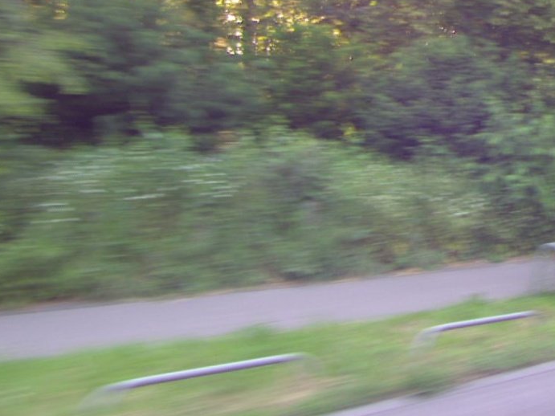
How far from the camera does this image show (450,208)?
12.1m

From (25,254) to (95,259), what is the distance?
29.4 inches

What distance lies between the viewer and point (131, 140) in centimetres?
1191

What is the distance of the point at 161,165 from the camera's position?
1031 centimetres

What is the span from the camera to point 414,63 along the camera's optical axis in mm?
15218

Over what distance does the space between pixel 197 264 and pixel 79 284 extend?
4.11ft

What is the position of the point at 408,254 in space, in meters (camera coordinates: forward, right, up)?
(11.33, 1.88, -0.64)

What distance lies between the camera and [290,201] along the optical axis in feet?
38.4

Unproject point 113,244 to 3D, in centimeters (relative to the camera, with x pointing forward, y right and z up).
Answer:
(931, -176, -38)

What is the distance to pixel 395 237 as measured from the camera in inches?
443

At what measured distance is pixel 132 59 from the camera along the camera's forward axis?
12.6m

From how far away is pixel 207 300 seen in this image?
29.2ft

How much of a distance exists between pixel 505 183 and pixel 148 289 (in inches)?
253

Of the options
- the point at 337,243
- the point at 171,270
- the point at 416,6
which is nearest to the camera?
the point at 171,270

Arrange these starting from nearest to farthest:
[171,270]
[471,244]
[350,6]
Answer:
[171,270] → [471,244] → [350,6]

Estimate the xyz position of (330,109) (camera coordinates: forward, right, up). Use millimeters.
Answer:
(15185, 1028, 1801)

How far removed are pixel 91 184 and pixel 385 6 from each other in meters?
11.8

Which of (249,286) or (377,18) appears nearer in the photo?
(249,286)

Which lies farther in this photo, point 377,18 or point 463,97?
point 377,18

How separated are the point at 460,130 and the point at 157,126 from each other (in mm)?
5246

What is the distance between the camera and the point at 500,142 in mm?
12883

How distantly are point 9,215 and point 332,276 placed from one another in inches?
151

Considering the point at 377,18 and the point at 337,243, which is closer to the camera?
the point at 337,243
